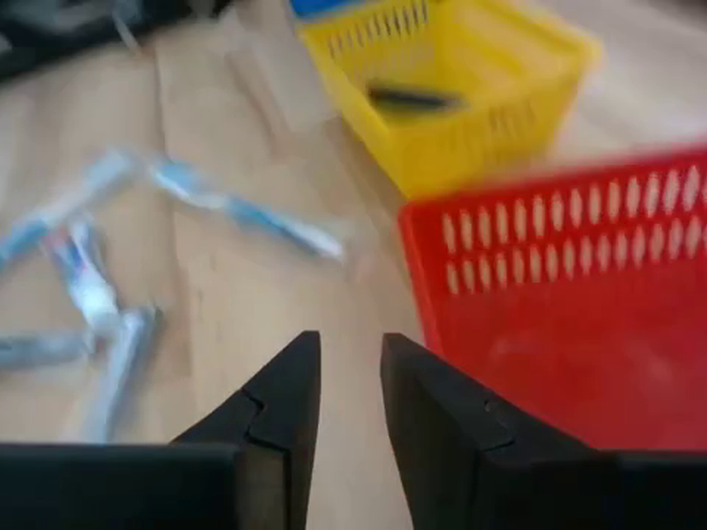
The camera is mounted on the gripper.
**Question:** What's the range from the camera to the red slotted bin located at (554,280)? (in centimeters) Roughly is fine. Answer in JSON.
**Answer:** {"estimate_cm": 21}

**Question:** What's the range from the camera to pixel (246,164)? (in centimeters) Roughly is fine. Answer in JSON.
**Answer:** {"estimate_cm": 32}

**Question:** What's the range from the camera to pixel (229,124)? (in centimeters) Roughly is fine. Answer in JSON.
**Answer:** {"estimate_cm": 36}

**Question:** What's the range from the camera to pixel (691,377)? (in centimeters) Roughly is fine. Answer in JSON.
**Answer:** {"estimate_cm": 18}

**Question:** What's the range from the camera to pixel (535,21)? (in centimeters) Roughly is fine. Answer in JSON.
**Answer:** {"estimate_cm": 26}

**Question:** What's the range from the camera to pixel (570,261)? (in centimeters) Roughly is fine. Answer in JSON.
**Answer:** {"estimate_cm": 21}

